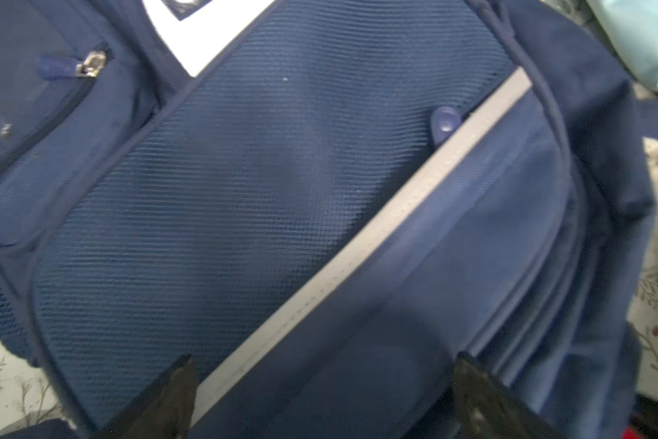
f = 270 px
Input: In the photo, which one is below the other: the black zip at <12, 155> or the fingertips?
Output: the fingertips
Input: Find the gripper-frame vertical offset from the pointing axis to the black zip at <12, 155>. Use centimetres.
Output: up 5.3 cm
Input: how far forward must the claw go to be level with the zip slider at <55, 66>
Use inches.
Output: 3.4 in
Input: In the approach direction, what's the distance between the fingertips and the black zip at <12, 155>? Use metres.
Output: 0.066 m
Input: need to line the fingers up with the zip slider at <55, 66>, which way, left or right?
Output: left
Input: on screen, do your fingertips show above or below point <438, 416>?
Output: above
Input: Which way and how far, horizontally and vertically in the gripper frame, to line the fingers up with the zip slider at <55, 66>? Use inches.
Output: left 5.0 in and up 3.5 in
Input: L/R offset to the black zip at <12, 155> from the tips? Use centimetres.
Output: left 14.5 cm
